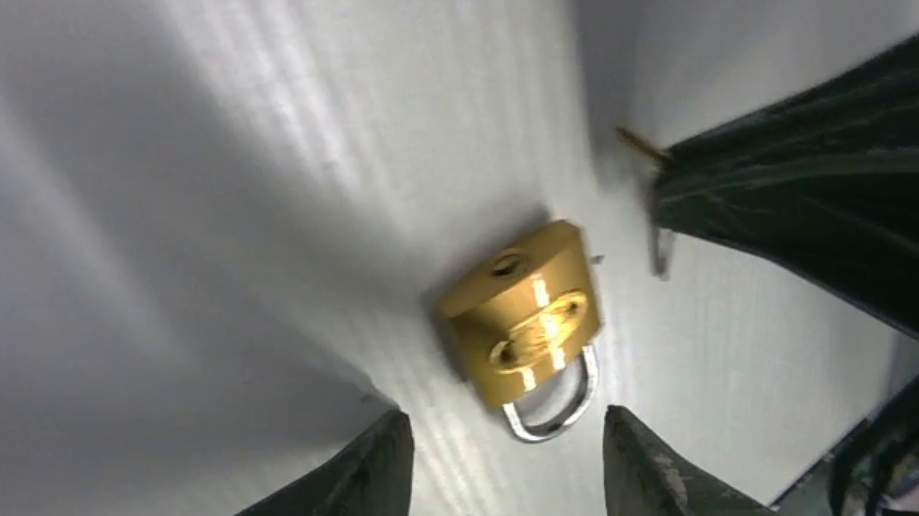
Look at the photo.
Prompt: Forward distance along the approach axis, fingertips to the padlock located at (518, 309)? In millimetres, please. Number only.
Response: 11

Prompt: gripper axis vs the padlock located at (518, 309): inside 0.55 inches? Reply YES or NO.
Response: NO.

